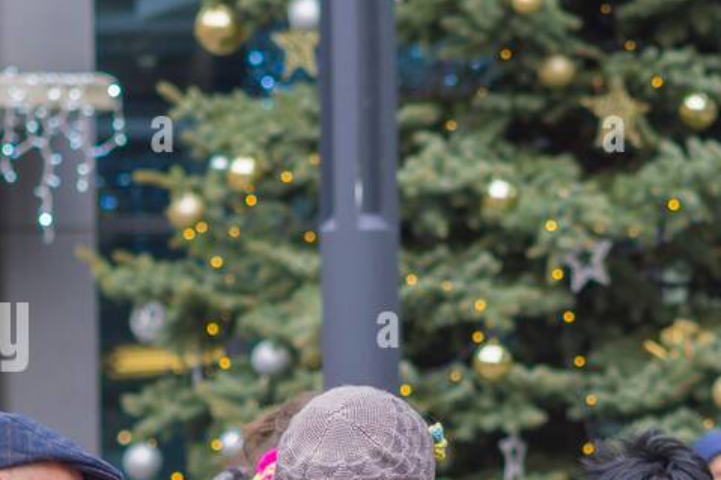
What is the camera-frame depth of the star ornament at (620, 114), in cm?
994.5
